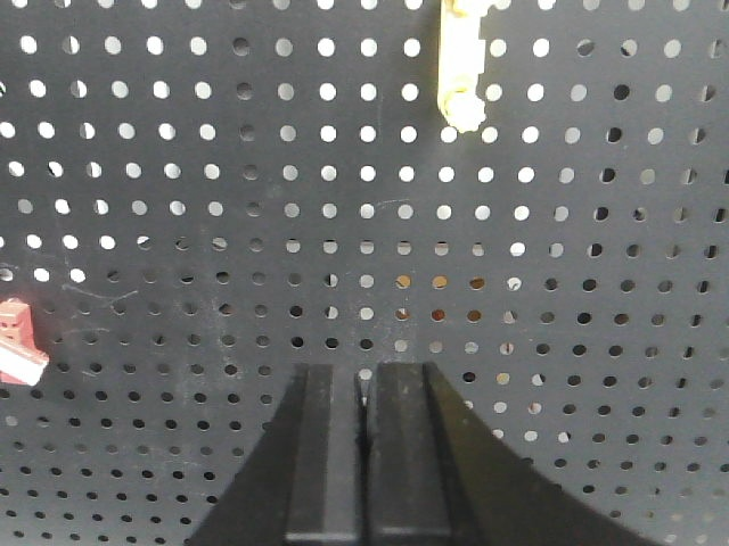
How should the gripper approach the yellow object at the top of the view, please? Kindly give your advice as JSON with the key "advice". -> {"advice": "Move the camera up first to see the whole object, since it is cut off by the top edge, then approach slowly and avoid pressing hard against the panel."}
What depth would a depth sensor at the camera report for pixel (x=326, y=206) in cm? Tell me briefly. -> 24.3 cm or so.
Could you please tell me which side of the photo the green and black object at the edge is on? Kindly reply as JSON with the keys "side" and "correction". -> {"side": "left", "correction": "The object at the left edge is red and white, not green and black."}
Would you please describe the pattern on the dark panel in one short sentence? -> The panel is covered with a regular grid of small round holes.
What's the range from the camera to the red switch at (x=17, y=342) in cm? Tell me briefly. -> The depth is 25.5 cm.
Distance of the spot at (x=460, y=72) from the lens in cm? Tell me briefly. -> It's 19.9 cm away.
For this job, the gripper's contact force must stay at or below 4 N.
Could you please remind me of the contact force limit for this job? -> 4 N at most.
